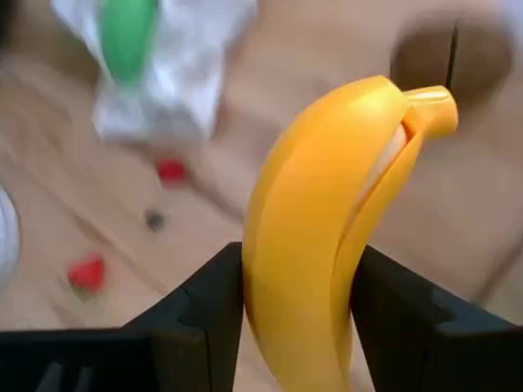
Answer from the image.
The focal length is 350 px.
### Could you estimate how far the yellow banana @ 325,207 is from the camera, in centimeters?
around 8.1 cm

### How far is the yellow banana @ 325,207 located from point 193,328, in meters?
around 0.039 m

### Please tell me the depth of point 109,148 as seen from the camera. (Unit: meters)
around 0.363 m

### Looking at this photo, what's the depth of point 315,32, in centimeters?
around 27.5 cm

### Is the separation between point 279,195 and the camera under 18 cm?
yes

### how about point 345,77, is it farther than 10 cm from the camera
yes

